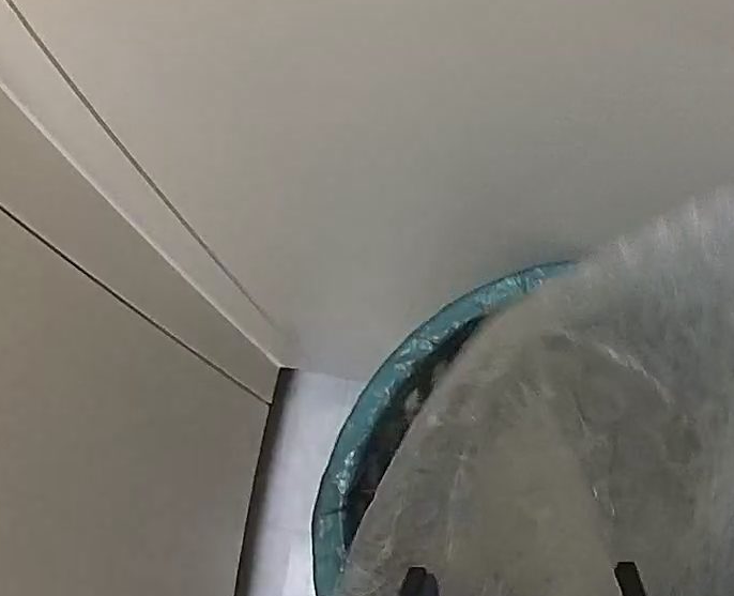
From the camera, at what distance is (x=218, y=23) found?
0.624ft

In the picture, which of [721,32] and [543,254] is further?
[543,254]

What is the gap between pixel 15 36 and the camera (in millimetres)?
209

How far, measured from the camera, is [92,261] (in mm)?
327

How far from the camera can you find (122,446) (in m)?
0.380

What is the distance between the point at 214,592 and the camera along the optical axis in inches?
22.07

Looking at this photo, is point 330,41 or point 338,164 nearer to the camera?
point 330,41

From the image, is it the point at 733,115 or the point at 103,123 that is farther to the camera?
the point at 103,123

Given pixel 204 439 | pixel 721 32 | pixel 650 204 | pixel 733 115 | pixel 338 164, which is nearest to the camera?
pixel 721 32

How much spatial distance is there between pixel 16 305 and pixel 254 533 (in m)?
0.511

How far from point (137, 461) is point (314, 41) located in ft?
1.001

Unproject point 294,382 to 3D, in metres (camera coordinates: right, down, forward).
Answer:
(-0.084, 0.095, 0.757)

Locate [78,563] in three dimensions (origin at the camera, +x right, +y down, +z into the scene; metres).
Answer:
(-0.175, 0.140, 0.335)

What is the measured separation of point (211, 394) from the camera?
51.4 cm

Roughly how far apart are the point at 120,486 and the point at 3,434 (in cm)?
12.8

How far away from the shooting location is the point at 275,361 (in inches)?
26.05

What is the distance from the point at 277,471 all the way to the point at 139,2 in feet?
2.033

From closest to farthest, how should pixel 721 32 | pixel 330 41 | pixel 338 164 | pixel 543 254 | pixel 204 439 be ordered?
pixel 721 32
pixel 330 41
pixel 338 164
pixel 543 254
pixel 204 439

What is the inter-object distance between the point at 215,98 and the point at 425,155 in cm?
8.1

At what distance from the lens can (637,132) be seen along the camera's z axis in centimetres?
18.8

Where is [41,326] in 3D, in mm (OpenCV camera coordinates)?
(-158, 6, 292)

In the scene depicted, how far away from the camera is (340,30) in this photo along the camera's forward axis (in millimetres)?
183

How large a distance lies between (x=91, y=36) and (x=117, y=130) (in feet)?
0.221
